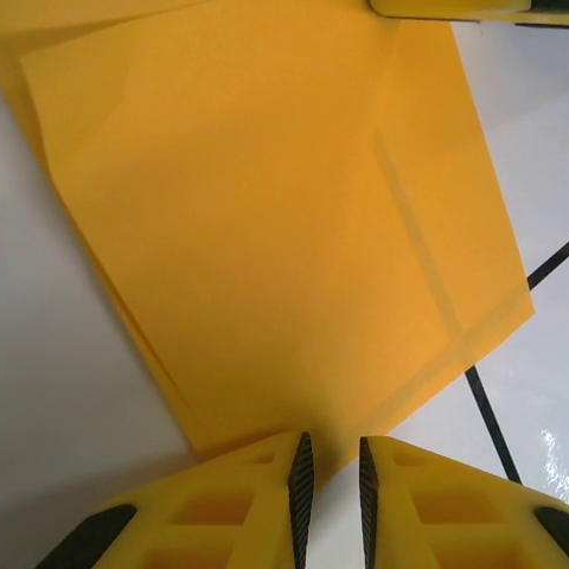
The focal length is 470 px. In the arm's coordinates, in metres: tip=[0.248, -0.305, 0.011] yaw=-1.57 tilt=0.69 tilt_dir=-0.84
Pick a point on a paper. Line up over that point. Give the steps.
Paper: at (270, 166)
Where the gripper would land: (322, 450)
Gap right in the image ≈ -0.012 m
Gap up in the image ≈ 0.057 m
Image right, in the arm's axes = (cos(yaw), sin(yaw)) = (cos(-1.57), sin(-1.57)) = (0.001, -1.000)
Image up, in the arm's axes = (-sin(yaw), cos(yaw)) = (1.000, 0.001)
Move = gap right × image right + gap up × image up = -0.012 × (0.001, -1.000) + 0.057 × (1.000, 0.001) = (0.057, 0.012) m
Target = tip + move = (0.248, -0.305) + (0.057, 0.012) = (0.305, -0.293) m
Distance to move = √(0.057² + 0.012²) = 0.058 m
Lined up before the move (within 0.02 m)? 0.058 ≥ 0.02, so no
